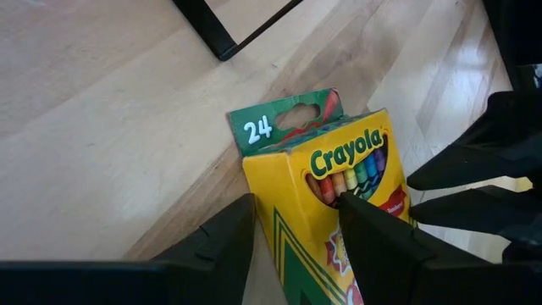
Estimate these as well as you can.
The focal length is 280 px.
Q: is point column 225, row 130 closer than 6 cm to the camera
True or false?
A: false
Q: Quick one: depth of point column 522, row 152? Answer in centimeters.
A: That's 11.6 cm.
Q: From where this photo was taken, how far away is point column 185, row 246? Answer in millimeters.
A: Somewhere near 64 mm.
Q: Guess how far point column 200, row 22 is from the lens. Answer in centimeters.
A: Roughly 10.0 cm.
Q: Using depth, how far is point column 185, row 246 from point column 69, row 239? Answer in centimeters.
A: I get 3.6 cm.
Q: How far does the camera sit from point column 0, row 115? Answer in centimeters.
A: 6.8 cm.
